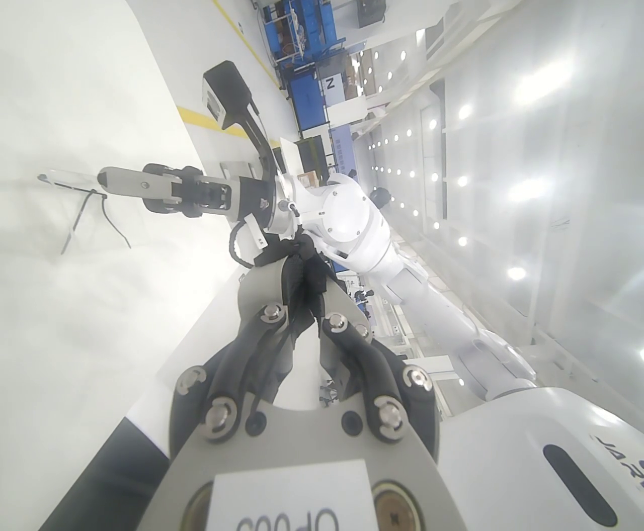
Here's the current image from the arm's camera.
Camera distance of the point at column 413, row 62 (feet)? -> Around 17 ft.
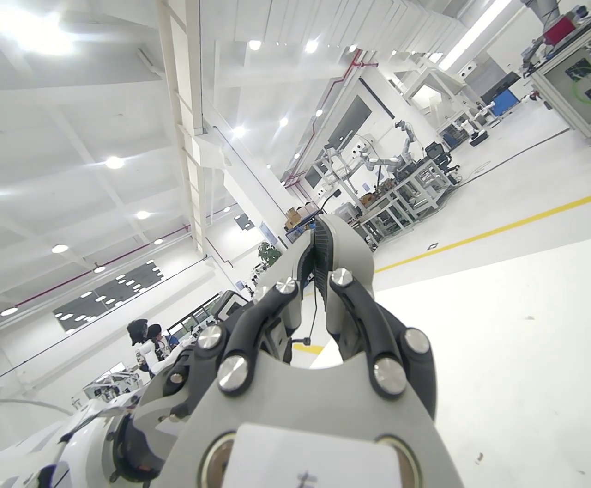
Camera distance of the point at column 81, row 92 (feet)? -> Around 16 ft.
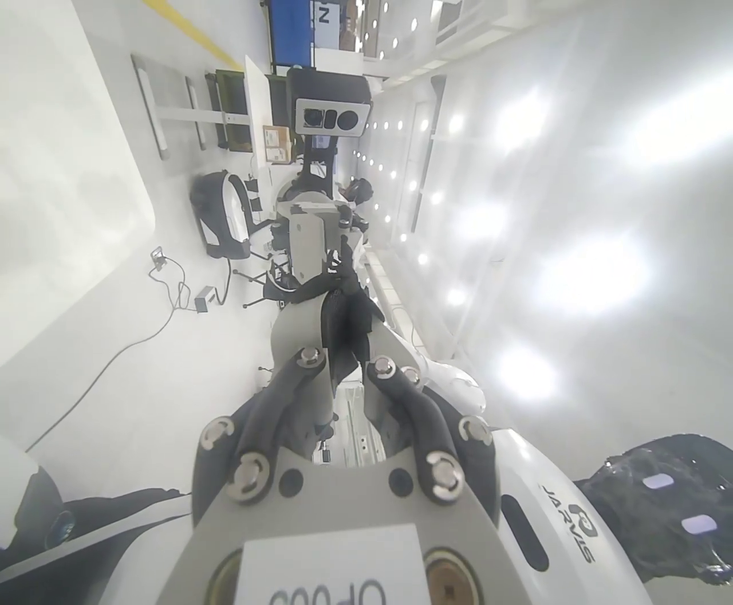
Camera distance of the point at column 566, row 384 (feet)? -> Around 12 ft.
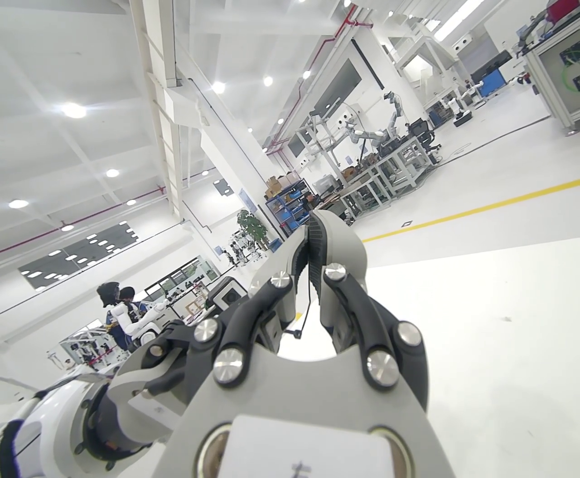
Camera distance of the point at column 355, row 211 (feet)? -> Around 15 ft.
